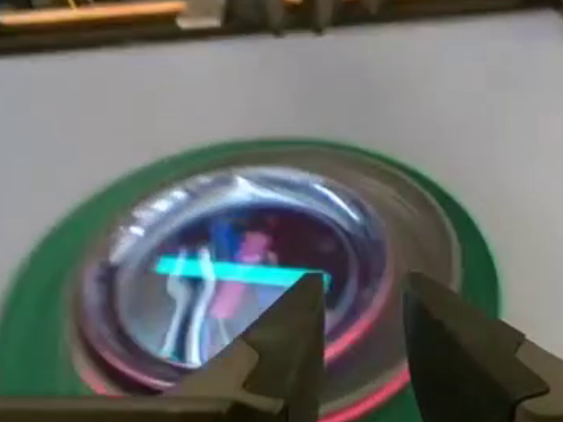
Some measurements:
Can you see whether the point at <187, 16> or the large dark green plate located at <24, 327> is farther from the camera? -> the point at <187, 16>
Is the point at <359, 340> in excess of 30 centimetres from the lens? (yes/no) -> no
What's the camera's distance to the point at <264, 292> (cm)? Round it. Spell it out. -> twenty-seven centimetres
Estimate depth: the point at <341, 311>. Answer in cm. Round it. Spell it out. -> twenty-four centimetres
